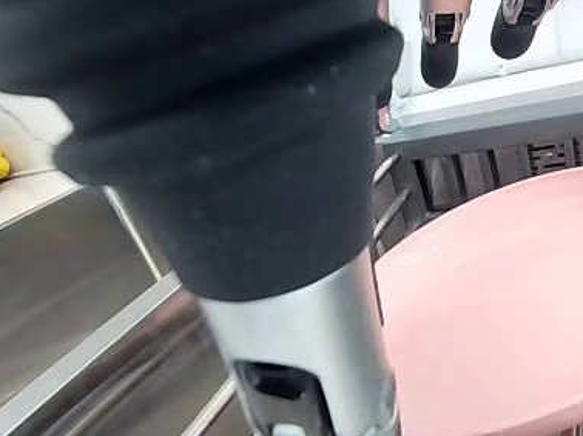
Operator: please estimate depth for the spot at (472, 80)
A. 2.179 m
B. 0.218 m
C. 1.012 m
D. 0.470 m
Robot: D
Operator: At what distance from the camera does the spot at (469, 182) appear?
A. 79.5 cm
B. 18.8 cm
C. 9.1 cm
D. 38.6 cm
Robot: D
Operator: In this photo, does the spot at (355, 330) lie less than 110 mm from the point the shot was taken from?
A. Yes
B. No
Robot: A
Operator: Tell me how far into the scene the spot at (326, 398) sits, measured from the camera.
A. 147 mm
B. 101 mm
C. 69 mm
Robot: C
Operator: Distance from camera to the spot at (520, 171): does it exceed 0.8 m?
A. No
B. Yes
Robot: A
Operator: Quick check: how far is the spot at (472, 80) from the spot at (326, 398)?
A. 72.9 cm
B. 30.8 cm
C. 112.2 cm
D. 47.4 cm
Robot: D
